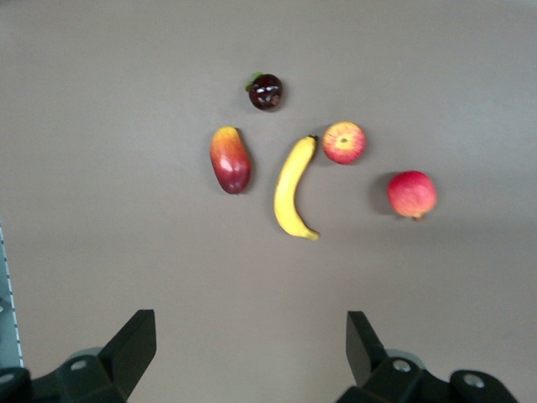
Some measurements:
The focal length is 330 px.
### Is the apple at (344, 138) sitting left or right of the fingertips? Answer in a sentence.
Pretty sure it's right.

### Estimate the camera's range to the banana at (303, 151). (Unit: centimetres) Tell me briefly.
57.0 centimetres, roughly.

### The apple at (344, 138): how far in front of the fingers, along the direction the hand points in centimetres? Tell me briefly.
Approx. 38.2 centimetres.

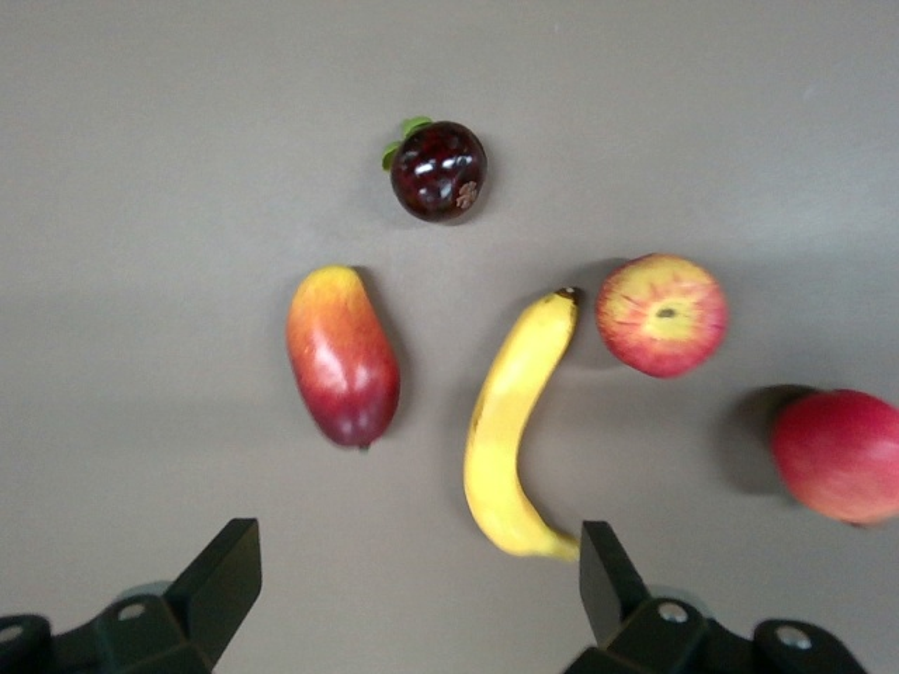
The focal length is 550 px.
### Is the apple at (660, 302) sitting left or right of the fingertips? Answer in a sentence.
Pretty sure it's right.

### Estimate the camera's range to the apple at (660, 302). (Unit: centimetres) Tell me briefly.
30.7 centimetres, roughly.

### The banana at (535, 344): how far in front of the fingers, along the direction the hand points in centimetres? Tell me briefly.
Approx. 18.4 centimetres.

